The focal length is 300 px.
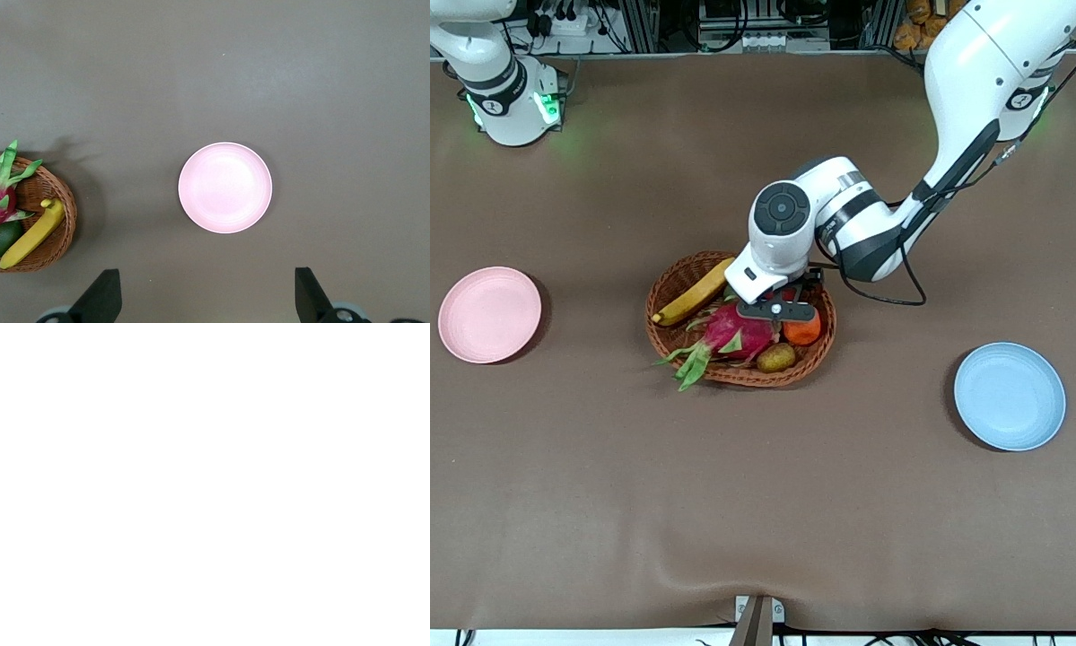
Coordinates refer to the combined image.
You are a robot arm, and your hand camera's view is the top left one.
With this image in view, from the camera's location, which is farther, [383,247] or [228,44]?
[383,247]

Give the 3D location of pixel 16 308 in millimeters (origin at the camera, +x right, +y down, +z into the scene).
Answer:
(-471, 350, 713)

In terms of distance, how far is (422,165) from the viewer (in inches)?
24.36

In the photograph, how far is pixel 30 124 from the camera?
644 millimetres

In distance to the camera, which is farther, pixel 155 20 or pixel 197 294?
pixel 197 294

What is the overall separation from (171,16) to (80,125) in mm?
293

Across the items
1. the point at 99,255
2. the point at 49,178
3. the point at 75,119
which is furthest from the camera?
the point at 99,255

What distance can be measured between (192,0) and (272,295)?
664mm

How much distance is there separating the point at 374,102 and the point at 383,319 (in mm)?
510

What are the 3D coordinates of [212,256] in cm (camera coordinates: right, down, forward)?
(-0.4, 21.5, 67.1)

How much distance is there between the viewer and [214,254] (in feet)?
2.200

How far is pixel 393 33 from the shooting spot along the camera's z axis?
583mm

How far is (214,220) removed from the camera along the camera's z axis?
2.114 feet

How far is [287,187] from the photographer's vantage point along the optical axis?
64.0 centimetres

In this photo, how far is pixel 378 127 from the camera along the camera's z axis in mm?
611

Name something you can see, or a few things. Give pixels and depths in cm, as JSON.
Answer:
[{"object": "pink plate", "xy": [225, 187], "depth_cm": 63.7}]

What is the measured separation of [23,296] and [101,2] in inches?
26.89

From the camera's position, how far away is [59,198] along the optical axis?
2.024 ft
